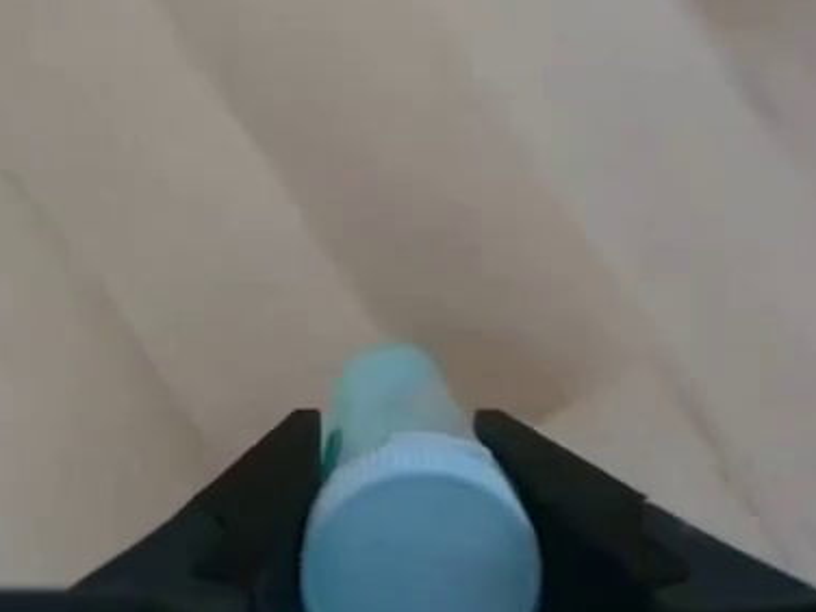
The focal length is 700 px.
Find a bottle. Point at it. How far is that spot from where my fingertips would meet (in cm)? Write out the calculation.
Where the fingertips would meet: at (414, 433), depth ≈ 10.9 cm
Bottle: at (422, 554), depth ≈ 7.4 cm
Forward = object depth - fingertip depth = 7.4 - 10.9 = -3.5 cm
Right of the fingertips ≈ -0.2 cm
Down from the fingertips ≈ 0.7 cm
Distance = √(forward² + right² + down²) = √((-3.5)² + (-0.2)² + 0.7²) = 3.6 cm
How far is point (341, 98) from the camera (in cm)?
15.1
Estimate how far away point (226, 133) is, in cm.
15.3
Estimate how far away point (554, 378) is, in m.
0.155
